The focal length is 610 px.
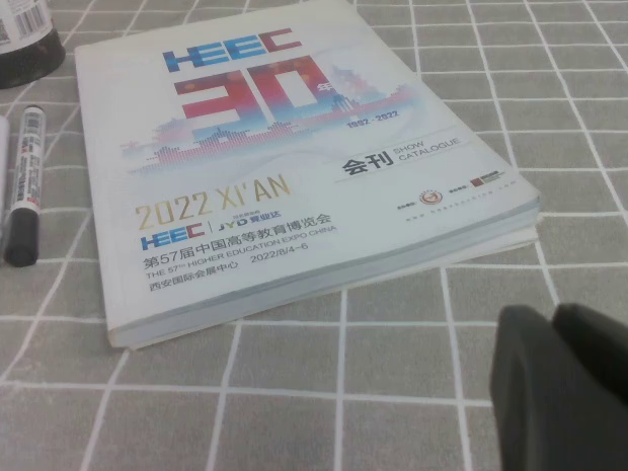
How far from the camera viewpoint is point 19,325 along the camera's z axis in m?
0.282

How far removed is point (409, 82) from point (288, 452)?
0.253 meters

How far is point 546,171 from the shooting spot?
13.71 inches

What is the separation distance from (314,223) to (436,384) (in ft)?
0.322

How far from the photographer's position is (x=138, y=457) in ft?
0.760

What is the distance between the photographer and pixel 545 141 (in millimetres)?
370

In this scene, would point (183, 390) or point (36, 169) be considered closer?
point (183, 390)

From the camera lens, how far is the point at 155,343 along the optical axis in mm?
271

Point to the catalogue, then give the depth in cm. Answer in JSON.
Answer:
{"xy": [296, 163], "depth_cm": 33.9}

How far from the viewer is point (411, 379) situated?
0.825 ft

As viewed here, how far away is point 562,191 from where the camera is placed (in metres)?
0.335

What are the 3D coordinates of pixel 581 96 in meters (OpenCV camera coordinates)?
(0.174, -0.090, 0.404)

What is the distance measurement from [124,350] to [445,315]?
5.64 inches

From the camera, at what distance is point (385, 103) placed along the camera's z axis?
0.378m

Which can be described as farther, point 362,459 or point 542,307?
point 542,307

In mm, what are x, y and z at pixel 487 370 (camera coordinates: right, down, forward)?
(71, 55, 251)

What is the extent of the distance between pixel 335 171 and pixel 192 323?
0.116 metres

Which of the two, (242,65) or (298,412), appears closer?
(298,412)
